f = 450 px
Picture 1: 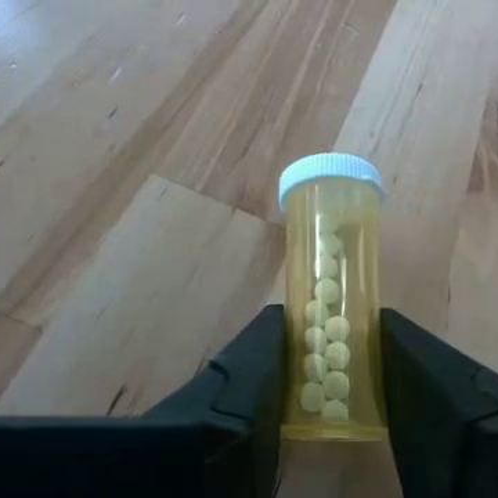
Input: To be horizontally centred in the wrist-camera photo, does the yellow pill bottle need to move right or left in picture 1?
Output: Left.
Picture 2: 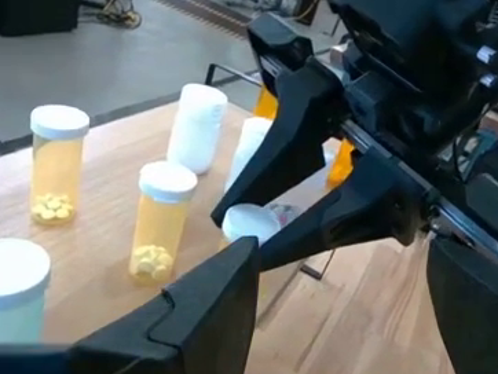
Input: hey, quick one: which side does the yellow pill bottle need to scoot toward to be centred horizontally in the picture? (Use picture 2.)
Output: Right.
